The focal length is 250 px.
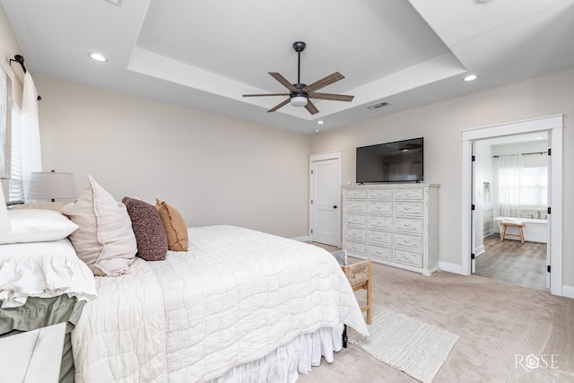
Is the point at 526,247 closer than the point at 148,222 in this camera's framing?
No

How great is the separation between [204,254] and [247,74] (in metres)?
2.65

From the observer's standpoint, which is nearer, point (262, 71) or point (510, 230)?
point (262, 71)

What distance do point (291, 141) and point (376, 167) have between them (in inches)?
77.4

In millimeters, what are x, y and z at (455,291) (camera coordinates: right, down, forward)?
(2019, 1195, 3006)

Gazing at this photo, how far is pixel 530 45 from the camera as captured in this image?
7.79 feet

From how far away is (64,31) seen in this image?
2156 millimetres

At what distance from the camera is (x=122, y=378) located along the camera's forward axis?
1.04 metres

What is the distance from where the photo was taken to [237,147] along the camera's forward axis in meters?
4.60

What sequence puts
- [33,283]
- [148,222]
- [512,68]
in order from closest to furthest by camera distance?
[33,283]
[148,222]
[512,68]

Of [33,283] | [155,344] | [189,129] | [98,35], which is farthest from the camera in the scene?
[189,129]

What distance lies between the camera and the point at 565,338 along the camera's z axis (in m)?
2.03

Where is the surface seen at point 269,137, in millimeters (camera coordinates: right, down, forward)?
(-357, -1098, 5109)

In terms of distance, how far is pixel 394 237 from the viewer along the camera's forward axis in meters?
3.94

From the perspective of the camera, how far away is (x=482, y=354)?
6.06 ft

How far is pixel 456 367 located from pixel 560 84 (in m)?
3.35

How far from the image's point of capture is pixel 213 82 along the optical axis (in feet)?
11.3

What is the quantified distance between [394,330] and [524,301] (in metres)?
1.73

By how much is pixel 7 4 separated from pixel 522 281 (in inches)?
235

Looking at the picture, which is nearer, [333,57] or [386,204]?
[333,57]

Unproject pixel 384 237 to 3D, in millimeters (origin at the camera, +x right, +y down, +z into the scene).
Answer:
(1581, 743, 4066)

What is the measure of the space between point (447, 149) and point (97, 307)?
171 inches

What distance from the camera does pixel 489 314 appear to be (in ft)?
8.02
